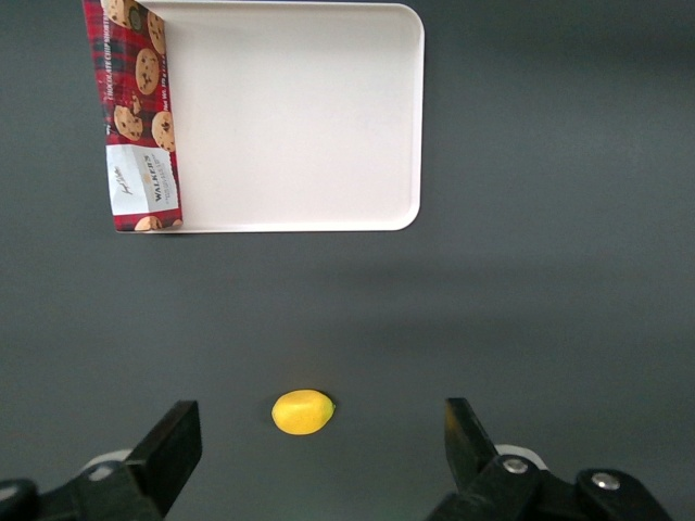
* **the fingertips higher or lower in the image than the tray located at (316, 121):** lower
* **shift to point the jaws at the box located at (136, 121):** 0.220 meters to the left and 0.160 meters up
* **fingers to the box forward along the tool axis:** 0.325 meters
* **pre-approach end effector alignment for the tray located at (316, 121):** 0.028 meters to the left and 0.170 meters up
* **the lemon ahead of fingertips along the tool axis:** 0.372 meters
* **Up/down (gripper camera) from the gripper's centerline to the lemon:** down
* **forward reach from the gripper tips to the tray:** 0.389 meters
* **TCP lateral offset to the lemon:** 0.050 meters to the left
